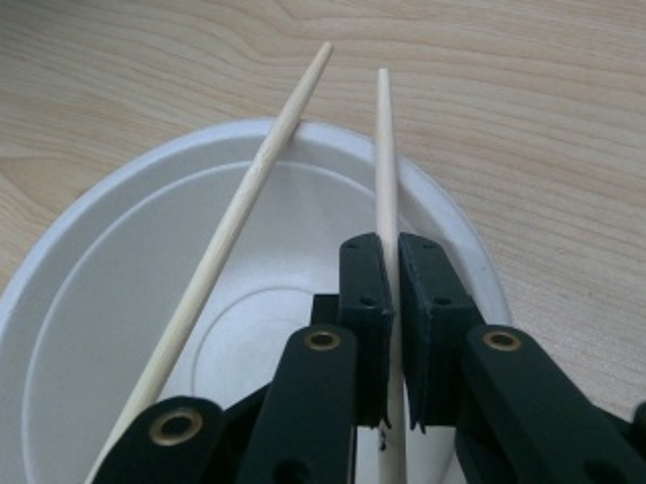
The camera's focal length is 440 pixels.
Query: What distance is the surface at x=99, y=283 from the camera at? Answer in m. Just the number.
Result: 0.15
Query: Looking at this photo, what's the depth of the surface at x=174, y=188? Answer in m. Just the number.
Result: 0.15
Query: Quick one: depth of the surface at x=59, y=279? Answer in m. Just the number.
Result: 0.15
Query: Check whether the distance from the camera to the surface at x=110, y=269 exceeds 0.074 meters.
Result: Yes
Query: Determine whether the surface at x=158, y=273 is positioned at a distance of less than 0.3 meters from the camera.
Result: Yes
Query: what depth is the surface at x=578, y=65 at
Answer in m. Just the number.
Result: 0.17
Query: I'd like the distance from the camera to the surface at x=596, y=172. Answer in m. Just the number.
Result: 0.15
